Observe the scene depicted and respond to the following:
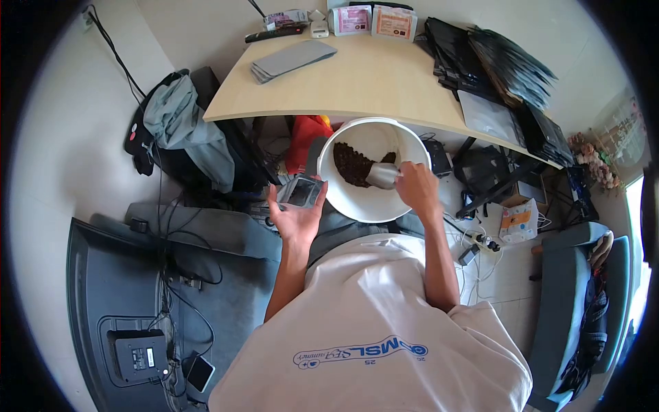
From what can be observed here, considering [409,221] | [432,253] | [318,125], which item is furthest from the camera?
[318,125]

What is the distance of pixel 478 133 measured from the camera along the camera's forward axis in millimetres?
352

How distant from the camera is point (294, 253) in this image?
14.81 inches

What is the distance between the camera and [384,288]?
1.183ft

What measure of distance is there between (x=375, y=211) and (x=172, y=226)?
1.954 feet

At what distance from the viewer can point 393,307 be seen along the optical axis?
12.22 inches

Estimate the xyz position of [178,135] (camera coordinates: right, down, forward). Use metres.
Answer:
(-0.462, -0.232, 0.469)

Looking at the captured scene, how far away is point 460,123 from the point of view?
35.6 centimetres

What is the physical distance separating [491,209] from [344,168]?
3.477 ft

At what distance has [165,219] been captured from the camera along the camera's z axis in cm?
51.6

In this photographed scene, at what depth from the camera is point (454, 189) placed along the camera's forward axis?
1.089m

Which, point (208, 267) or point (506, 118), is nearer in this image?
point (506, 118)

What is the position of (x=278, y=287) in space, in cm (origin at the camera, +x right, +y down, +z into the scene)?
(-10.8, 14.4, 38.5)

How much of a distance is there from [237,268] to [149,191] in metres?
0.452

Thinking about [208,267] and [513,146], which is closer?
[513,146]

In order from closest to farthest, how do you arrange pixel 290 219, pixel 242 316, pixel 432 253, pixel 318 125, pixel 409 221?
pixel 432 253
pixel 290 219
pixel 409 221
pixel 242 316
pixel 318 125

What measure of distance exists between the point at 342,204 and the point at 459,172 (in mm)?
940

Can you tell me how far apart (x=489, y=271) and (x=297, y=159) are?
4.200 feet

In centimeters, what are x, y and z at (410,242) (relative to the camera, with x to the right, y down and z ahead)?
(16.5, 6.1, 44.0)

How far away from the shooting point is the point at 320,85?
0.389 metres

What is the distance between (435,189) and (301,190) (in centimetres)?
29.0

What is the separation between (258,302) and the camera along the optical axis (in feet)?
1.894

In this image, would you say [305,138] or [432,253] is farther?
[305,138]
